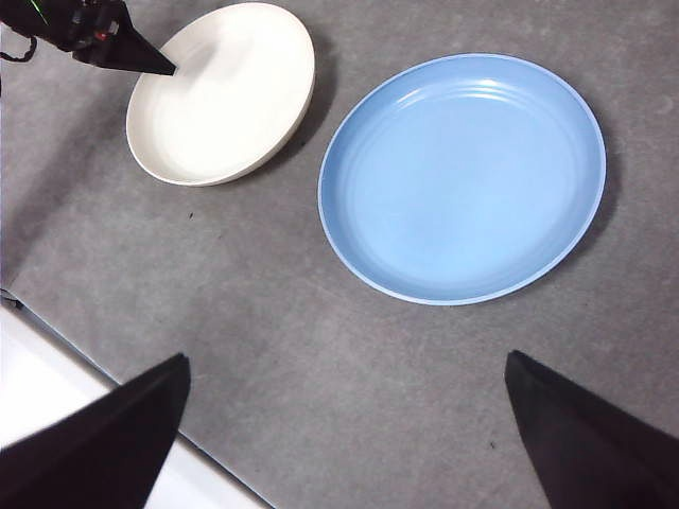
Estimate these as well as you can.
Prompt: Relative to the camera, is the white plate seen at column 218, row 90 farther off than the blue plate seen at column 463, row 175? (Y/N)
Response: Y

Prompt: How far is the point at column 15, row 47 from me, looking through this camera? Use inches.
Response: Roughly 25.4 inches from the viewpoint.

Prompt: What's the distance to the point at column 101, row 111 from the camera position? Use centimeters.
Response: Roughly 53.5 centimeters from the viewpoint.

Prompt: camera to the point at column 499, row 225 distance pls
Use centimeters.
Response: The point at column 499, row 225 sits about 33.6 centimeters away.

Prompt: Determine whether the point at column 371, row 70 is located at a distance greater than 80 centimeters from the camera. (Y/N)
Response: N

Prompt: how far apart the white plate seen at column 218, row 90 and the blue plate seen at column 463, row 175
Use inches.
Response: approx 10.4 inches

